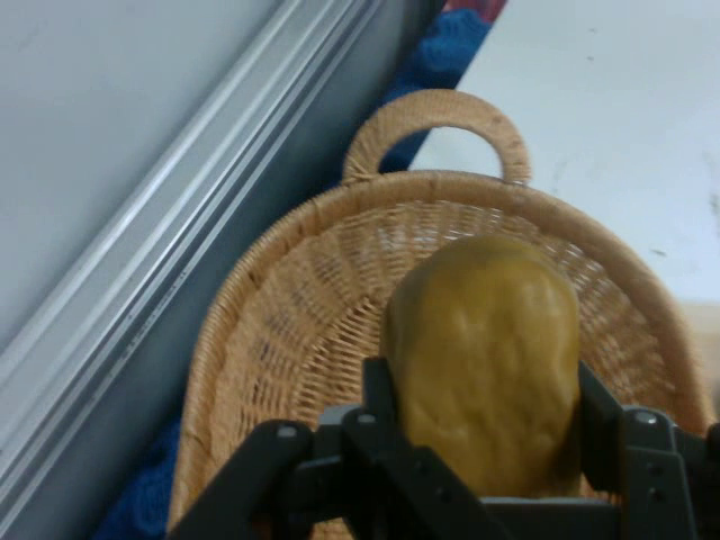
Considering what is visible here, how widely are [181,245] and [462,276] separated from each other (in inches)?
16.98

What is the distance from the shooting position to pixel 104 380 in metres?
0.535

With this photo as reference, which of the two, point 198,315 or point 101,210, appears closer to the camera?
point 101,210

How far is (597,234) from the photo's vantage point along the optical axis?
382mm

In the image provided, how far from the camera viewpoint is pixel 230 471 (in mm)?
118

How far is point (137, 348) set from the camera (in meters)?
0.559

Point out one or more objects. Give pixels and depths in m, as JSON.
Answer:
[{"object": "basket", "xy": [282, 327], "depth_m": 0.406}, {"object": "potato", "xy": [486, 360], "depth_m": 0.152}]

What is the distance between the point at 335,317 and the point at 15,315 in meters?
0.240

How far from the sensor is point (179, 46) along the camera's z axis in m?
0.549

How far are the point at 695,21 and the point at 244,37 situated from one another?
38.4cm

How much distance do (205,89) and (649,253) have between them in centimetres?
37.8

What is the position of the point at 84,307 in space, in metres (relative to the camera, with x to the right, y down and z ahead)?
(-0.204, 0.028, 0.507)

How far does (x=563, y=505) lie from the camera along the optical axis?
0.371 feet

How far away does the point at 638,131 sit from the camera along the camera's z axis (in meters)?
0.518

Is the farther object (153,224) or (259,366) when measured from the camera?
(153,224)

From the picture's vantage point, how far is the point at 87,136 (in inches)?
19.74

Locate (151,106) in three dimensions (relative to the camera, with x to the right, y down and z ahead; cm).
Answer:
(-16.6, -12.9, 54.2)

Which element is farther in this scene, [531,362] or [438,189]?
[438,189]
